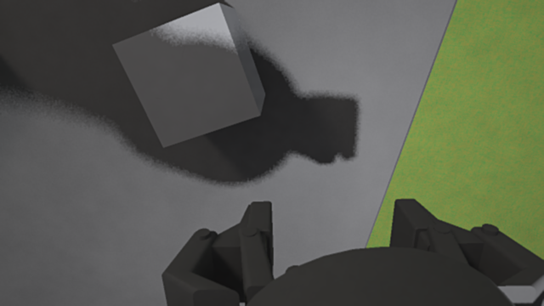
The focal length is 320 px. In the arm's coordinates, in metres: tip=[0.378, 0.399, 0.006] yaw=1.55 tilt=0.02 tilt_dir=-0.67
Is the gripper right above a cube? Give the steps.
Cube: pixel (194, 74)
Going straight down, the gripper lands at: (315, 162)
Offset right in the picture: about -0.053 m
Offset up in the picture: about 0.059 m
Picture right, in the arm's axes = (cos(yaw), sin(yaw)) = (cos(1.55), sin(1.55)) = (0.021, 1.000)
Picture up, in the arm's axes = (-sin(yaw), cos(yaw)) = (-1.000, 0.021)
Move = offset right * picture right + offset up * picture up = -0.053 * (0.021, 1.000) + 0.059 * (-1.000, 0.021) = (-0.060, -0.052) m
New position = tip + move = (0.378, 0.399) + (-0.060, -0.052) = (0.318, 0.347) m
Length of the move = sqrt((-0.060)^2 + (-0.052)^2) = 0.079 m
Lined up (within 0.02 m)? 0.079 >= 0.02, so no
